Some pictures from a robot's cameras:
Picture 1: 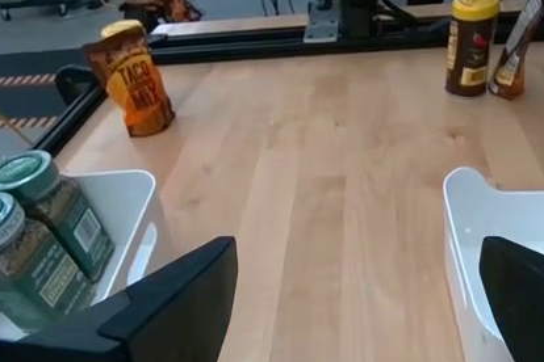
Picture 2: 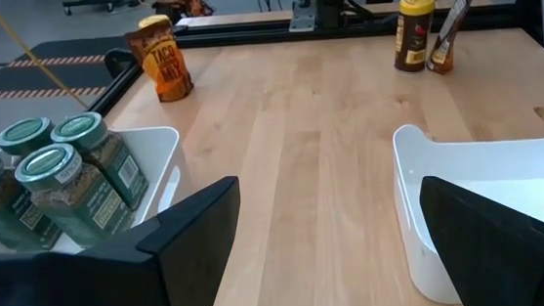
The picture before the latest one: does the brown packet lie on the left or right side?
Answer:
right
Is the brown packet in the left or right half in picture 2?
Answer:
right
